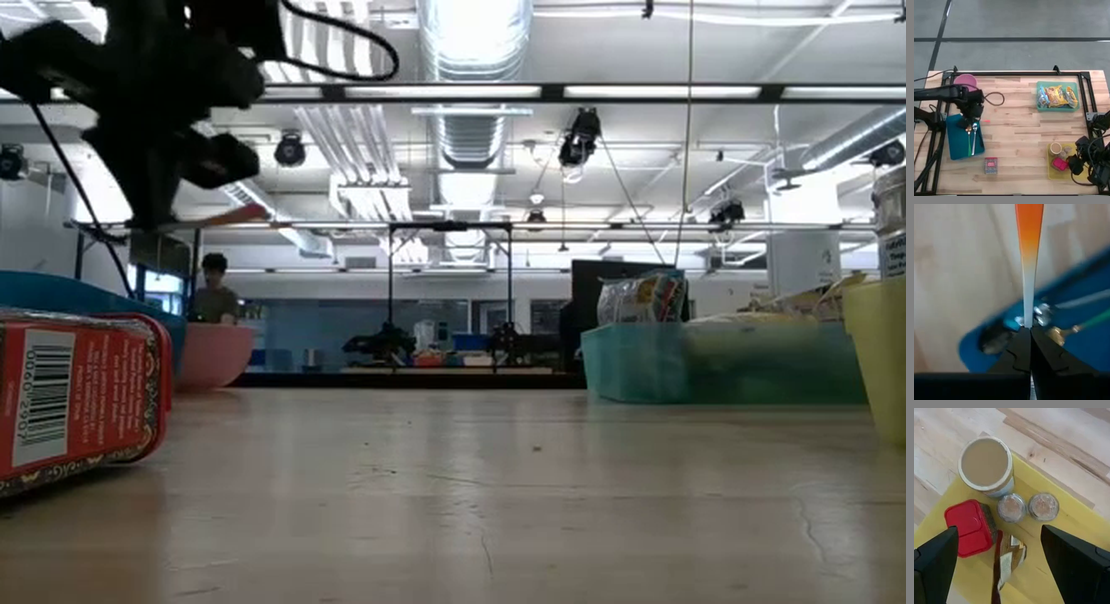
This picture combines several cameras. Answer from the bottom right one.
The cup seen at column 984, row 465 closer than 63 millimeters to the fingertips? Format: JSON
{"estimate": false}

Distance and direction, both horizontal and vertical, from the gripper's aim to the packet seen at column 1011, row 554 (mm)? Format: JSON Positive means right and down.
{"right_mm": 21, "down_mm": 88}

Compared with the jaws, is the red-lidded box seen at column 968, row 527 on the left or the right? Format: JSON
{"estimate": "left"}

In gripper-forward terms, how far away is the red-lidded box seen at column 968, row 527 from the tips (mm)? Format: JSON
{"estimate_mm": 95}

